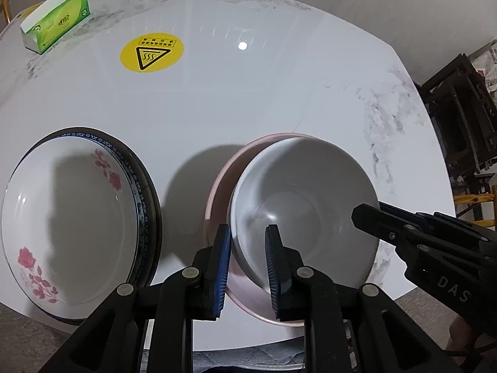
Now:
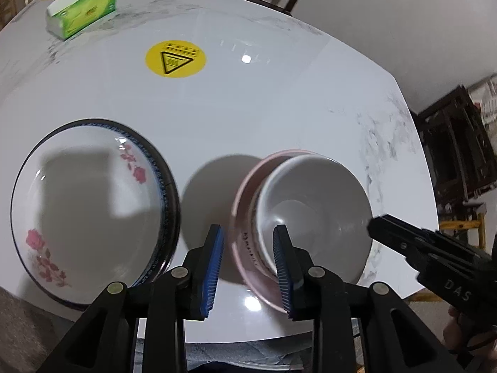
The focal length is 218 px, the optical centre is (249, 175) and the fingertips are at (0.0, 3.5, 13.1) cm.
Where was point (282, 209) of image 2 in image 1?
[275, 203]
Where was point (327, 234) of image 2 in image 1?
[329, 228]
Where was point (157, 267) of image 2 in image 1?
[142, 277]
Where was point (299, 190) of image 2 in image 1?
[288, 180]
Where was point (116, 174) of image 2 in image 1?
[93, 183]
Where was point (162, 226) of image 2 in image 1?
[141, 233]
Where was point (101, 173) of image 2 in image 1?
[80, 184]
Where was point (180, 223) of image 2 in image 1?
[162, 228]
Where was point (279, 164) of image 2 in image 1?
[260, 151]
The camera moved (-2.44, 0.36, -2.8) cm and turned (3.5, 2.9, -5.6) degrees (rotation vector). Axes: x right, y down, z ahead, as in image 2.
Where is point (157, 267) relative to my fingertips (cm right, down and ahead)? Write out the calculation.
Same point in image 1: (142, 277)
Lens distortion: too large to triangulate
Estimated depth: about 16.7 cm
Right of the camera: about -8.0 cm
Down from the camera: about 8.0 cm
Offset = (right, down, depth) - fingertips = (-8.0, 8.0, 16.7) - (0.0, 3.5, 13.1) = (-8.0, 4.5, 3.6) cm
Between the fingers? no
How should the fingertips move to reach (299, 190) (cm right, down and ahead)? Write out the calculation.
Same point in image 1: (288, 180)
Lens distortion: small
With the camera's turn undone = (288, 180) rotated by (-3.5, -2.9, 5.6) degrees = (276, 196)
Parallax in x = 276 - 299 = -23 px
Pixels from centre = 276 - 249 = 27 px
Depth = (focal length * move right - pixels from centre * move ahead) / parallax = (218 * (-2.44) - 27 * (-2.8)) / (-23) = (-531.92 - (-75.6)) / (-23) = -456.32 / (-23) = 19.8 cm
Right of the camera = (x - centre x) * depth / focal length = (299 - 249) * 19.8 / 218 = 4.5 cm
Down from the camera = (y - centre y) * depth / focal length = (190 - 175) * 19.8 / 218 = 1.4 cm
Offset = (right, down, depth) - fingertips = (4.5, 1.4, 19.8) - (0.0, 3.5, 13.1) = (4.5, -2.1, 6.7) cm
Between the fingers? no
